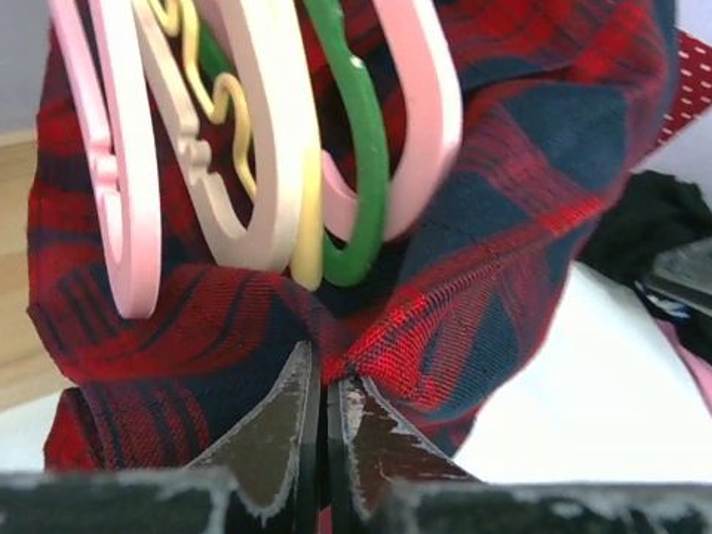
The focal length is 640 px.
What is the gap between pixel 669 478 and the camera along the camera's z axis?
693 millimetres

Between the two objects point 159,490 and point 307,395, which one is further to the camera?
point 307,395

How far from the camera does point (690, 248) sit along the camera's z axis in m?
0.463

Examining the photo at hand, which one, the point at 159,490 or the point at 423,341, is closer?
the point at 159,490

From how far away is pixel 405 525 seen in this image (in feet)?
0.110

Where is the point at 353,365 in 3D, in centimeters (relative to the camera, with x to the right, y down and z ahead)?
(-0.1, 1.9, 12.4)

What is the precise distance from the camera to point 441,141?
0.492 ft

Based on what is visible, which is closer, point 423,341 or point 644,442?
point 423,341

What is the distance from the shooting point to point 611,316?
0.789 meters

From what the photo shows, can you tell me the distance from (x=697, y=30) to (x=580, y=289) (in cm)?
34.1

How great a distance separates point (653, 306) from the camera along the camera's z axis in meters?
0.801

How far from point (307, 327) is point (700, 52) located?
420 mm

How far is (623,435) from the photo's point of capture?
0.703 m

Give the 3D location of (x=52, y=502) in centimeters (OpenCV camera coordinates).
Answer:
(-1.6, 1.2, 3.2)

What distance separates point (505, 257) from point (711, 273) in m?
0.370

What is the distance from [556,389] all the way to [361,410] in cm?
65.4

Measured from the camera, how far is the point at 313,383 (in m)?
0.112

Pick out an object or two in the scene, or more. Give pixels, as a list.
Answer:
- plaid garment [527,135]
